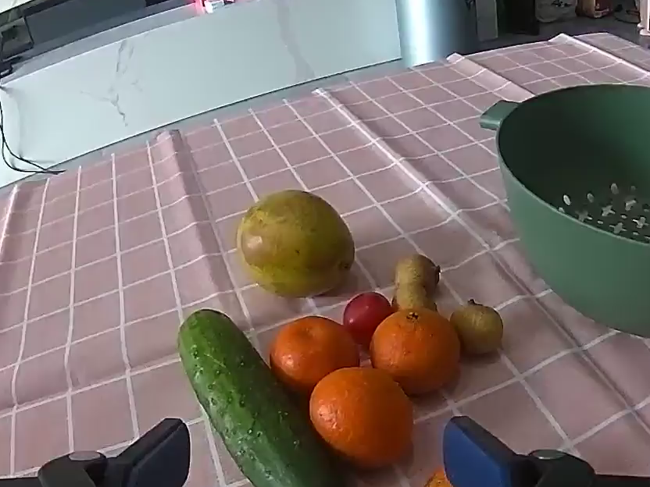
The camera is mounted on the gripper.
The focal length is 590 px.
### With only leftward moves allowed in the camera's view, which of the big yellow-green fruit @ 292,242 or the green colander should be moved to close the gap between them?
the green colander

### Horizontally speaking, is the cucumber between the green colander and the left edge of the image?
yes

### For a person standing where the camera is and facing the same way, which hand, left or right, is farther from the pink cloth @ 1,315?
right

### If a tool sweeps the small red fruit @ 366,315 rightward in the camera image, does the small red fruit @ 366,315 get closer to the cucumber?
no

